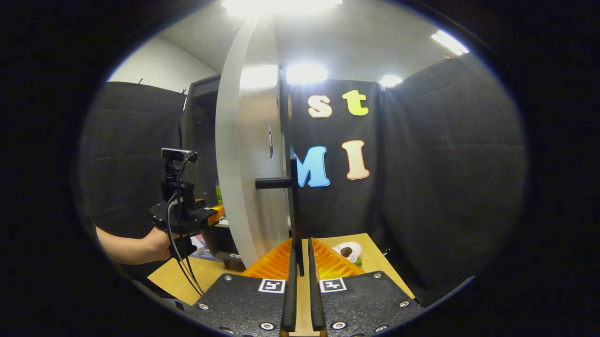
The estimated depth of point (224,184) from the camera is 0.08 m.
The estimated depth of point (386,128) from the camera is 1.01 m.
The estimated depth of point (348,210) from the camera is 0.98 m.
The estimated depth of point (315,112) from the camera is 1.09 m.
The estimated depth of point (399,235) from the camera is 0.78 m.
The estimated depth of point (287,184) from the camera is 0.11 m.
